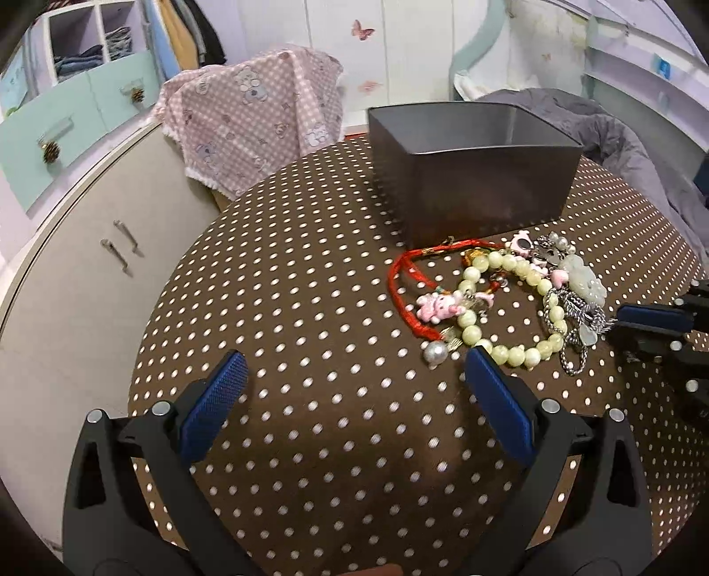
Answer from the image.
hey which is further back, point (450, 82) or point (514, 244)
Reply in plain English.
Point (450, 82) is the farther one.
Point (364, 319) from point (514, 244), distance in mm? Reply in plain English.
Straight line: 109mm.
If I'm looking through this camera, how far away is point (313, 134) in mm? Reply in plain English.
736mm from the camera.
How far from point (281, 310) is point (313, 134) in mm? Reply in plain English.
approx 735mm
